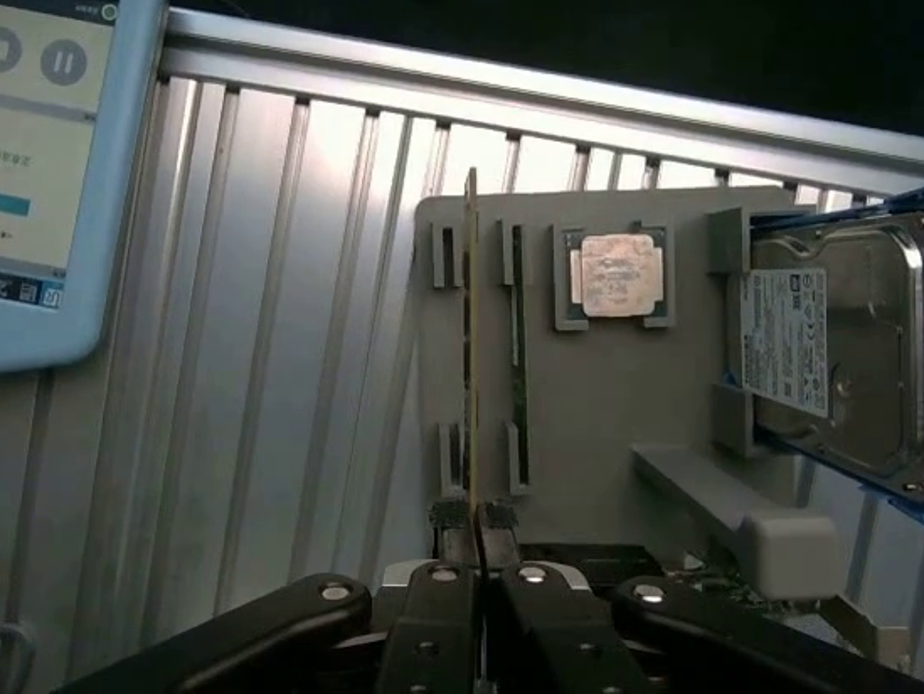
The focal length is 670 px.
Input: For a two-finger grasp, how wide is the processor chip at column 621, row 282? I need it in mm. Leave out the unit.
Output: 43
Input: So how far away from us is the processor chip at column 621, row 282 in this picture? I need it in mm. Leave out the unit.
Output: 351
